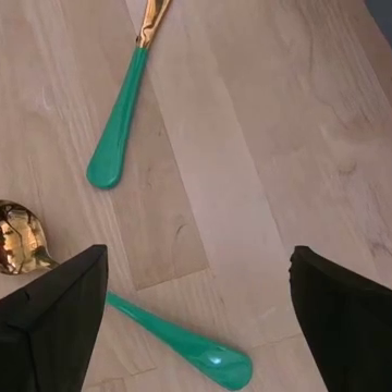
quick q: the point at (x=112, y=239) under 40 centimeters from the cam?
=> yes
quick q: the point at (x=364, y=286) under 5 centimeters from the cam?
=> no
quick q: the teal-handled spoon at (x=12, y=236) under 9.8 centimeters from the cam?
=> no
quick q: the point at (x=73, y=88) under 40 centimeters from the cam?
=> yes
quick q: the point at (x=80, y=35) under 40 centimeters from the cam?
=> yes
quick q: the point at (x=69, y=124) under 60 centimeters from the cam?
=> yes
